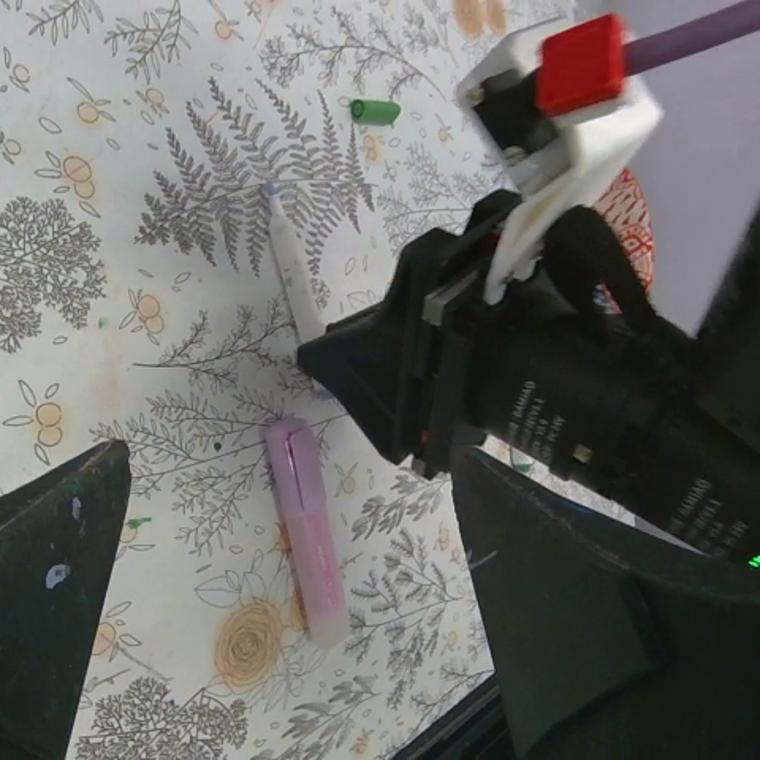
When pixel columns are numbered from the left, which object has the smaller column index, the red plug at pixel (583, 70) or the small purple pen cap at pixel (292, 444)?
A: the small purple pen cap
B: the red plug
A: the small purple pen cap
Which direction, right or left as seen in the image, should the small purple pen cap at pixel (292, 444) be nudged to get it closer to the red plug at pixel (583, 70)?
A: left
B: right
B: right
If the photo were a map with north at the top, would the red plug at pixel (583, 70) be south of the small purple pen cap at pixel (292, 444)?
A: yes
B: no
B: no
